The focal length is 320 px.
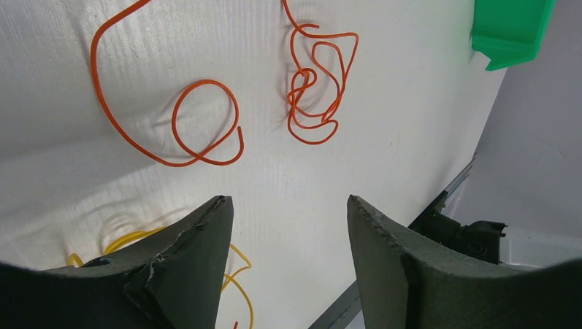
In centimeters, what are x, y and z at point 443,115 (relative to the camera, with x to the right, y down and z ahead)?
(22.7, -7.3, 46.8)

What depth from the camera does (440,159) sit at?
559mm

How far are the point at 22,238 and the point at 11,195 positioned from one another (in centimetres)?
2.0

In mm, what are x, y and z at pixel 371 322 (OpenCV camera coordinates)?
(27, 53, 105)

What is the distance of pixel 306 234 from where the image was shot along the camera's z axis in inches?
11.78

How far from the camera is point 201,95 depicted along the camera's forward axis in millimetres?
158

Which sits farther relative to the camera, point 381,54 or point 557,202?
point 557,202

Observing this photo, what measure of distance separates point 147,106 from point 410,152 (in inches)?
14.22

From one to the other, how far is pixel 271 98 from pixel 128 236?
0.358ft

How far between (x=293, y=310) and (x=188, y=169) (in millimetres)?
248

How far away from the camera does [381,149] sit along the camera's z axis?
347 millimetres

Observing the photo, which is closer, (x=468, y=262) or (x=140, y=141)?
(x=468, y=262)

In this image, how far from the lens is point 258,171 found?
213 millimetres

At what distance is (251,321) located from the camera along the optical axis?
28.9cm

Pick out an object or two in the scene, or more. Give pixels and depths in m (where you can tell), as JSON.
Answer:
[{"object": "yellow cable", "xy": [250, 306]}, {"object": "small knot", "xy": [305, 74], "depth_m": 0.205}]

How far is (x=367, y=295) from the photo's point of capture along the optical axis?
11.0cm

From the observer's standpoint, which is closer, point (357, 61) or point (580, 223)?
point (357, 61)

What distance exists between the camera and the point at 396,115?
13.46 inches
